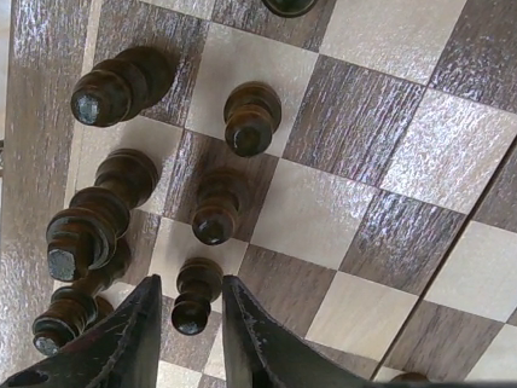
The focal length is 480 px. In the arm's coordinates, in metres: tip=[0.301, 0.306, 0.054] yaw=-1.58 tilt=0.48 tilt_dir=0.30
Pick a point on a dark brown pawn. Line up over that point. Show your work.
Dark brown pawn: at (254, 108)
Where the gripper would land: (192, 285)
Offset right in the image ~ 0.016 m
Offset up in the image ~ 0.057 m
Image right, in the arm's axes = (cos(yaw), sin(yaw)) = (cos(-1.58), sin(-1.58)) = (-0.009, -1.000)
Image up, in the arm's axes = (-sin(yaw), cos(yaw)) = (1.000, -0.009)
Move = offset right * image right + offset up * image up = 0.016 * (-0.009, -1.000) + 0.057 * (1.000, -0.009) = (0.057, -0.017) m
New position = tip + move = (0.301, 0.306) + (0.057, -0.017) = (0.358, 0.289) m
Length of the move = sqrt(0.057**2 + (-0.017)**2) = 0.059 m
Lined up to begin with (within 0.02 m)? 0.059 >= 0.02, so no
